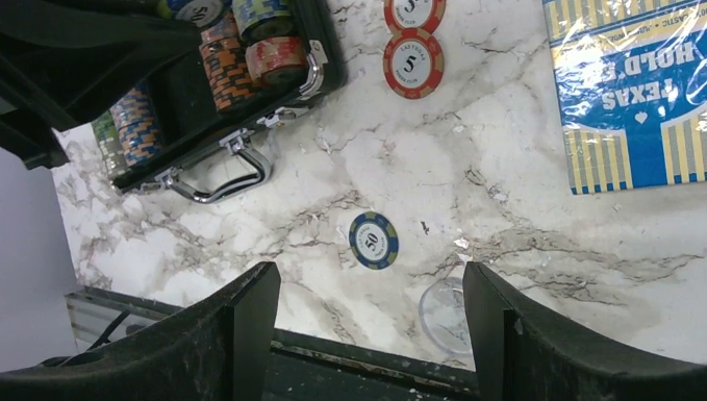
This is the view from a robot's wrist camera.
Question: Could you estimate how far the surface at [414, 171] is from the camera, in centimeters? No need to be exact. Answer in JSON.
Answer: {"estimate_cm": 28}

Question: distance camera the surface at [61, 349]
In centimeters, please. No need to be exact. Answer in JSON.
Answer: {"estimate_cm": 70}

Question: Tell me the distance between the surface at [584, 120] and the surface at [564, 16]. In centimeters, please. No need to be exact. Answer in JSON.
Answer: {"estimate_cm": 5}

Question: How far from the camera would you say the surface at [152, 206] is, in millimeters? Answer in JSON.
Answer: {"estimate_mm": 490}

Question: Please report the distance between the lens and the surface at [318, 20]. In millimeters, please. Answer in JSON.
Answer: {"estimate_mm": 280}

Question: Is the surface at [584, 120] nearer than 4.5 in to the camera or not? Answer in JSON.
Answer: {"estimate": false}

